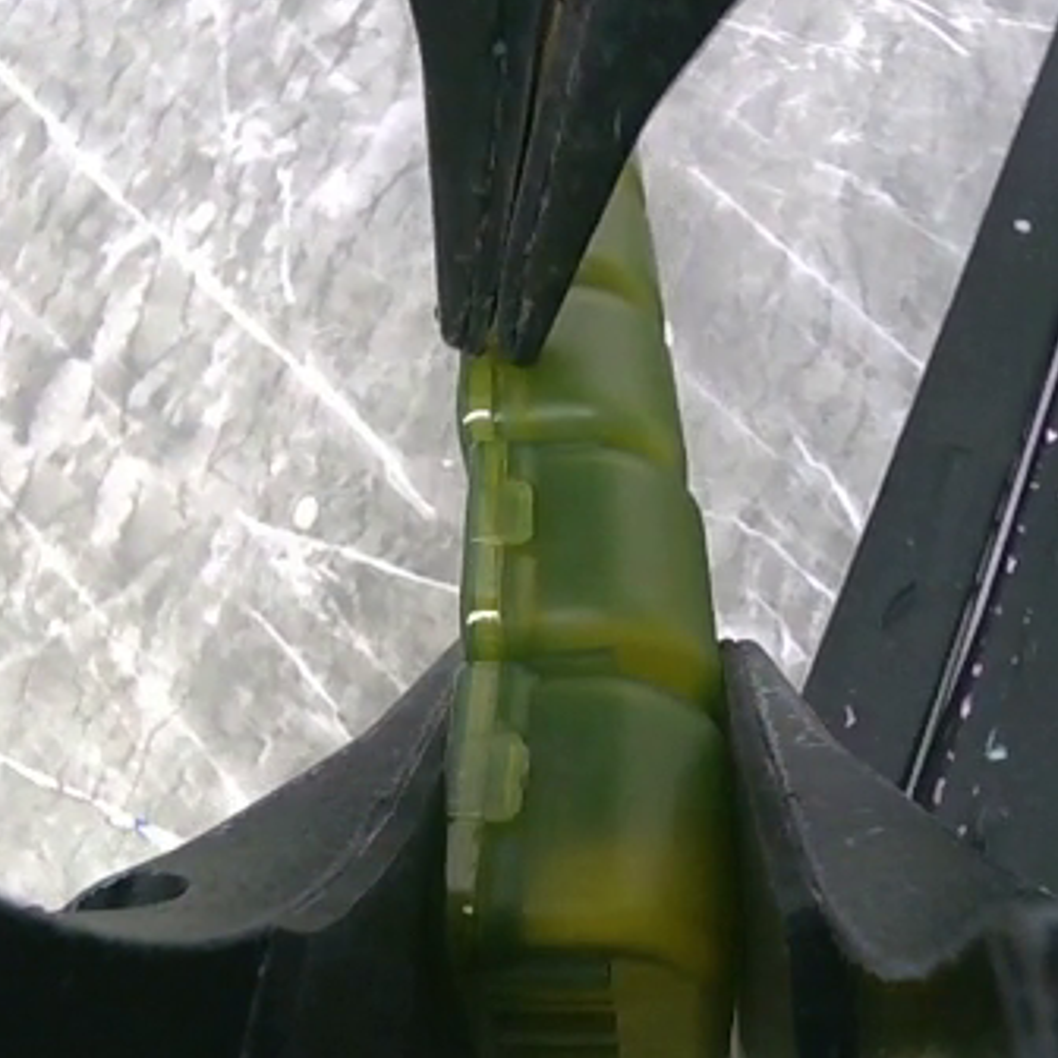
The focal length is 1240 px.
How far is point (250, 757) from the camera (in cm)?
28.9
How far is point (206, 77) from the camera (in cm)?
36.6
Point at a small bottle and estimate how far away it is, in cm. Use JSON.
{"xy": [593, 864], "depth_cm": 10.1}
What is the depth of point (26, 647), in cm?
29.5
